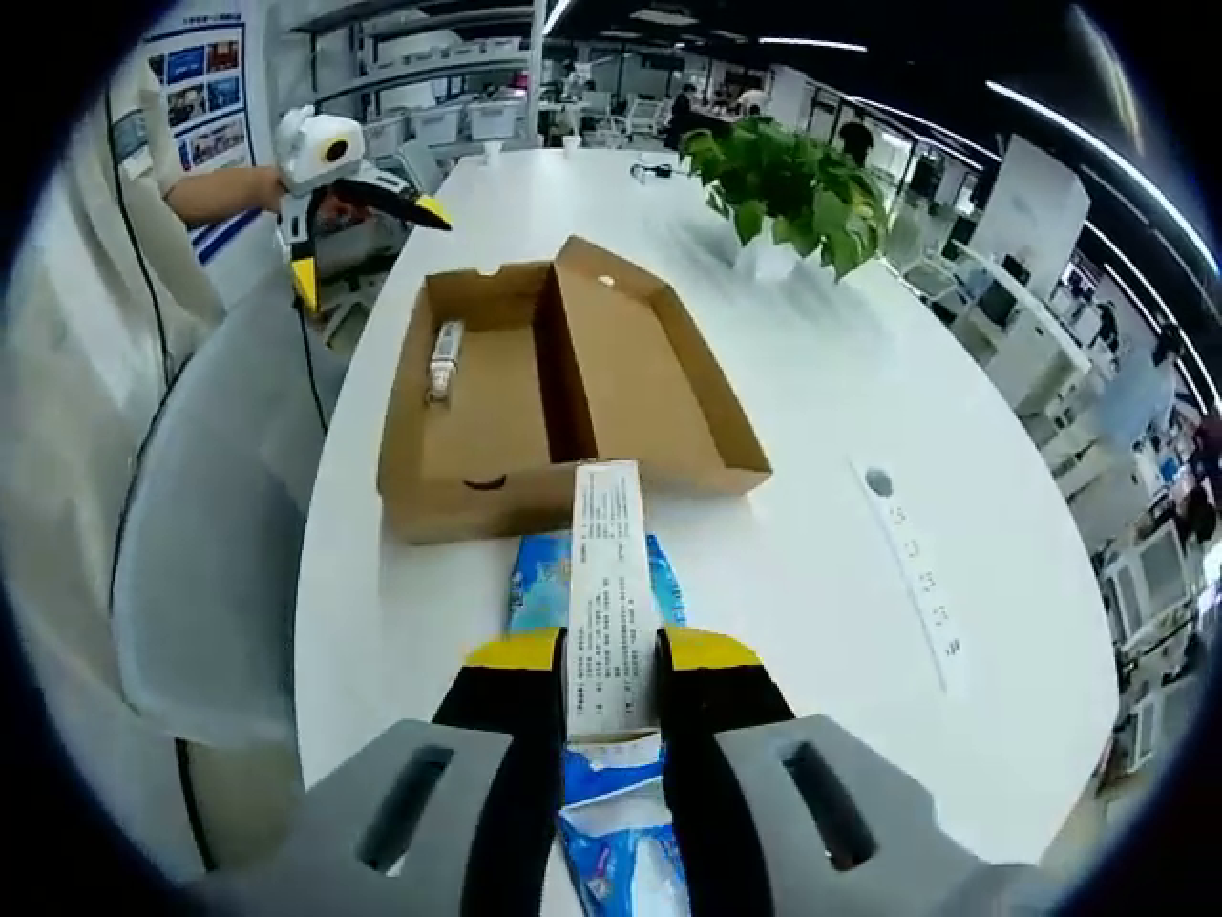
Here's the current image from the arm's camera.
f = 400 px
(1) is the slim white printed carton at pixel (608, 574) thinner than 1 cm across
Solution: No
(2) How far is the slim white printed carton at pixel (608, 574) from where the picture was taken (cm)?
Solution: 12.9
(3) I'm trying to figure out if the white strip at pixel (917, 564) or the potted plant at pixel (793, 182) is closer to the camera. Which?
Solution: white strip
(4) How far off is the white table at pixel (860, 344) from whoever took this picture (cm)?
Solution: 55.6
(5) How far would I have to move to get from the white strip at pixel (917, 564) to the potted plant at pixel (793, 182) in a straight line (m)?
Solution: 0.538
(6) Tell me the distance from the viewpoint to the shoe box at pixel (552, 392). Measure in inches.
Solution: 16.3
